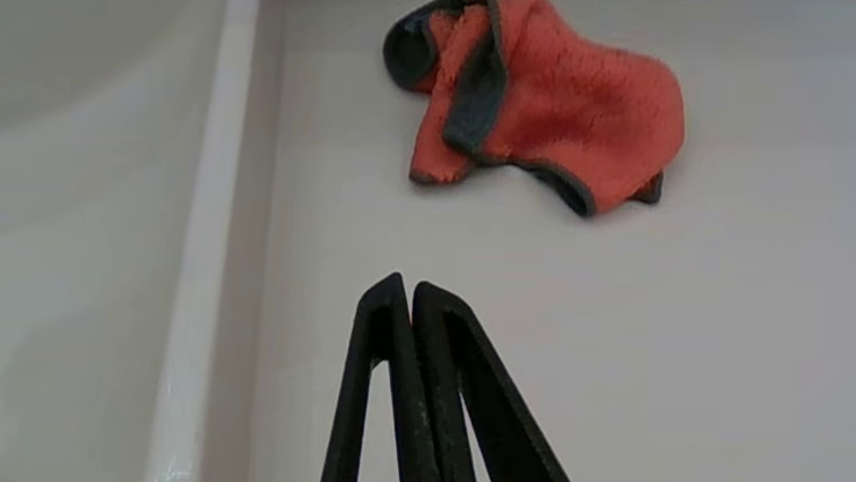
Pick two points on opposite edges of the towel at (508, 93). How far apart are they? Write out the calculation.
Physical size ~ 14.9 cm
Edges: (385, 69), (685, 128)
Size in the image = sqrt((685 - 385)**2 + (128 - 69)**2) = 306 px
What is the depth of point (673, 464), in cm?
26.6
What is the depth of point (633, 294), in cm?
31.0
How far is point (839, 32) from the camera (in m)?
0.403
